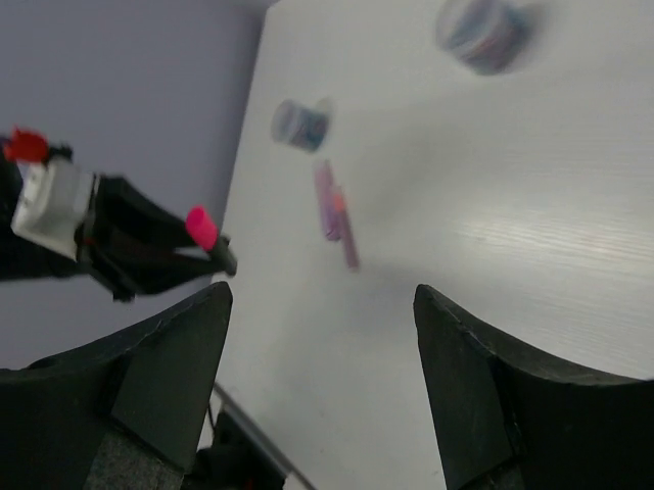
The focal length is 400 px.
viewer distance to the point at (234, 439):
0.599 meters
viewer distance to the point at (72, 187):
0.269 meters
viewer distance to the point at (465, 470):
0.089 meters
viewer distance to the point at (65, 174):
0.265 meters
